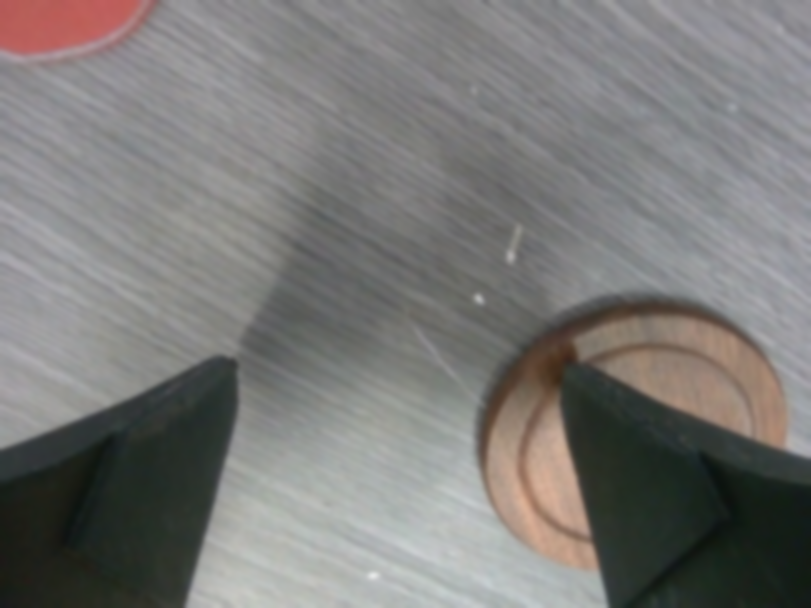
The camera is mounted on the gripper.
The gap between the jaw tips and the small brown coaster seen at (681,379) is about 3.1 in.
